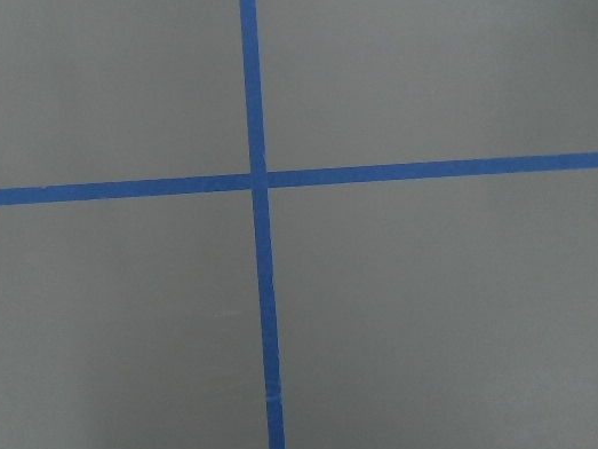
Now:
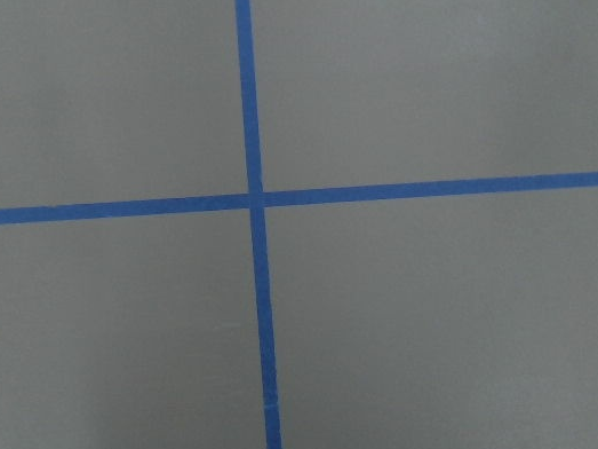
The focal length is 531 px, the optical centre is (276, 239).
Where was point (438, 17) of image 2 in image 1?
out of view
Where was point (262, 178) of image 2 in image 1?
[265, 157]
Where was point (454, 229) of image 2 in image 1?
[469, 212]
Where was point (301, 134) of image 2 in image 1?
[307, 110]
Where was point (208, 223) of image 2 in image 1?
[208, 205]
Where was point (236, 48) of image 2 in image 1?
[237, 17]
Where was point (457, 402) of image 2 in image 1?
[471, 395]
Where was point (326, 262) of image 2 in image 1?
[333, 247]
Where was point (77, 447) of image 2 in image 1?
[69, 440]
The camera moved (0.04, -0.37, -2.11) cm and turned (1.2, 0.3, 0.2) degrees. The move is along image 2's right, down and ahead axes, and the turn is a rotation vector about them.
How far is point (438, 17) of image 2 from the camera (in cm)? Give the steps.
In image 1: out of view, so can't triangulate
Depth ≈ 36.5 cm
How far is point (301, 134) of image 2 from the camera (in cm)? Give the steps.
In image 1: (307, 110)
Lens distortion: small
With the camera's turn undone = (307, 110) rotated by (-1.2, -0.3, -0.2) degrees = (304, 122)
Shift in y = 122 - 134 = -12 px
Pixels from centre = 122 - 239 = -117 px
Depth = (focal length · move down - pixels from centre · move ahead) / shift = (531 · (-0.37) - (-117) · (-2.11)) / (-12) = (-196.47 - 246.87) / (-12) = -443.34 / (-12) = 36.9 cm
